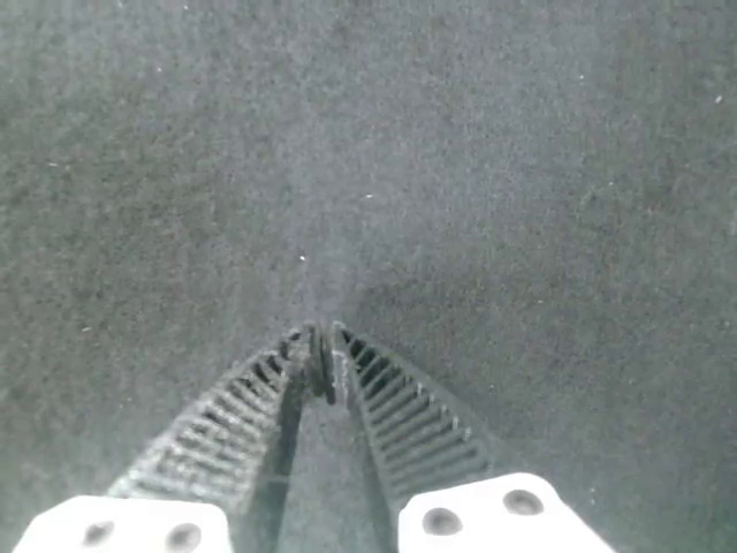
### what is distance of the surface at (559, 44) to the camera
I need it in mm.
142 millimeters

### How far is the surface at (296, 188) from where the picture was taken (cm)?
14.4 centimeters

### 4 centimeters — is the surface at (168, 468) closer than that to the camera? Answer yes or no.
No

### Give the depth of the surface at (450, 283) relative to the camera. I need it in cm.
14.5 centimeters

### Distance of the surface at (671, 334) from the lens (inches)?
5.7 inches

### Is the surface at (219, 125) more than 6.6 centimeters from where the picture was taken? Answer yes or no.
Yes

